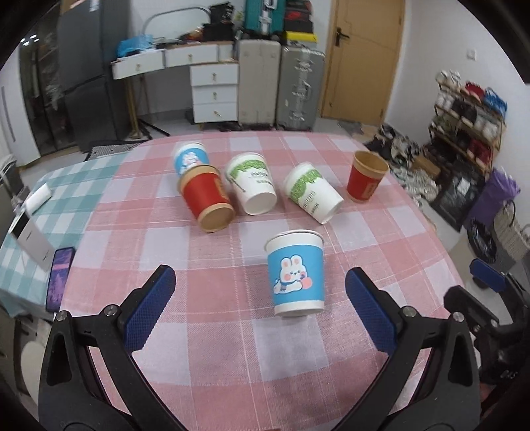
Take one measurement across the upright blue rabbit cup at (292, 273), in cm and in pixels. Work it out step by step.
Physical span: about 6.0 cm
Opposite edges: (268, 277), (323, 269)
Span in the image = sqrt((323 - 268)^2 + (277 - 269)^2) = 56 px
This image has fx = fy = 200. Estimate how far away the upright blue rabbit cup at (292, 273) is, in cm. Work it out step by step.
Distance from the camera = focal length * physical span / span in the image = 200 * 6.0 / 56 = 21.4 cm
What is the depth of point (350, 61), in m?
1.674
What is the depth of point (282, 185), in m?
0.392
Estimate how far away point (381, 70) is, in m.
1.746
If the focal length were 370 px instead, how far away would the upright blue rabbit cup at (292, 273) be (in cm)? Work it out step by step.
Distance from the camera = focal length * physical span / span in the image = 370 * 6.0 / 56 = 39.6 cm
